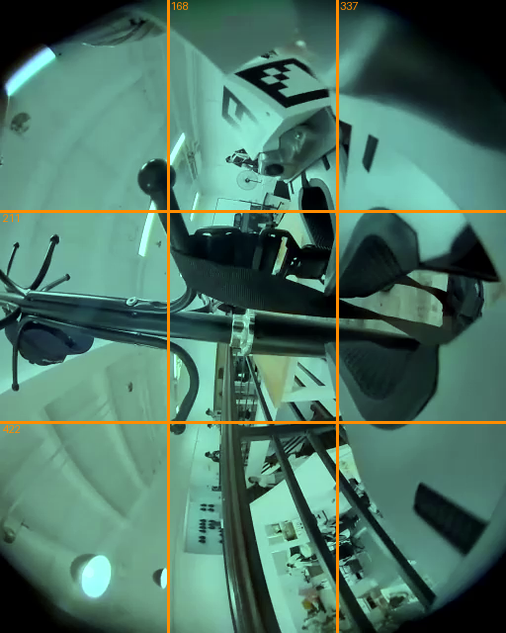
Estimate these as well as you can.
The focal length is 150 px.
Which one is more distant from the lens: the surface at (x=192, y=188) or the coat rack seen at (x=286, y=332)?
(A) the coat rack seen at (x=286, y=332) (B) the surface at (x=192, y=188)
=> B
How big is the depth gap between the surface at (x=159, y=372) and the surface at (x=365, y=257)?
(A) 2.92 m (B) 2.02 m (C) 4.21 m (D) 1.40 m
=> C
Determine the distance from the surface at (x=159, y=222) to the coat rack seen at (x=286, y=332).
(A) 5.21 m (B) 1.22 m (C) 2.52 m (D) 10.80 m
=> A
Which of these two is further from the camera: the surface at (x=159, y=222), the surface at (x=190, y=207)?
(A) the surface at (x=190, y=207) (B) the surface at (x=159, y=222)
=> A
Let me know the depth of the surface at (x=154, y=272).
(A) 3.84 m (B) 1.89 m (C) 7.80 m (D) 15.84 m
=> A
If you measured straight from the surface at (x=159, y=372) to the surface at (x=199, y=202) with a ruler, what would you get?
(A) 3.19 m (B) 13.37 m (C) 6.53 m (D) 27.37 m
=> C
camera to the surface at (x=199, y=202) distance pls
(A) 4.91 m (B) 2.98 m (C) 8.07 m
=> A
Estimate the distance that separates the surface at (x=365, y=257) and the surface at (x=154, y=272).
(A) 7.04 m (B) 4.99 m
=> B
